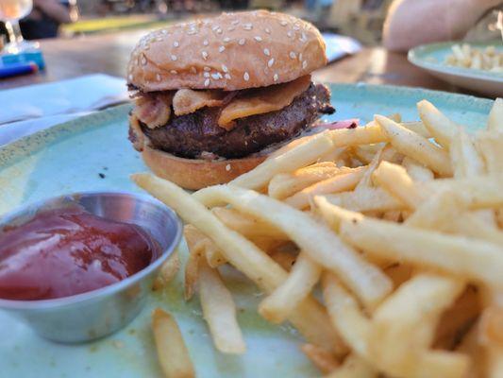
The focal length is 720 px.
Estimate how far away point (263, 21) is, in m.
0.385
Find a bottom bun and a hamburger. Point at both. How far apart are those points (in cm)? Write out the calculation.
Bottom bun: at (196, 168), depth ≈ 37.8 cm
Hamburger: at (224, 94), depth ≈ 37.5 cm
Gap across the image ≈ 4.2 cm
Depth gap = 37.8 - 37.5 = 0.3 cm
Total distance = sqrt(gap across the image^2 + depth gap^2) = sqrt(4.2^2 + 0.3^2) = 4.2 cm
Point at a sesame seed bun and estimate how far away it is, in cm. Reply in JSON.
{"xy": [227, 52], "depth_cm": 36.6}
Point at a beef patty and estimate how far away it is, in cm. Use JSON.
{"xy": [244, 130], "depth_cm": 37.5}
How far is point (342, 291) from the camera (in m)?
0.255
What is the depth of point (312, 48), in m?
0.392
